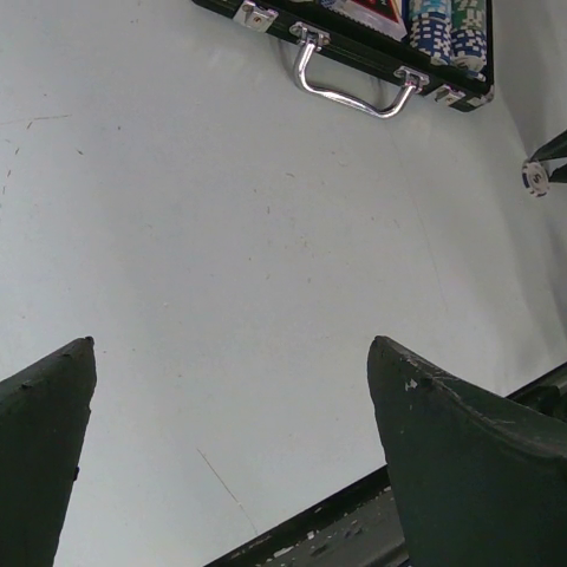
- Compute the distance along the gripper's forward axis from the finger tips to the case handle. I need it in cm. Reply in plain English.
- The along-axis distance from the fingertips to the case handle works out to 31.7cm.
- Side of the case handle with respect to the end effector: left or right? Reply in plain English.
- The case handle lies to the gripper's right.
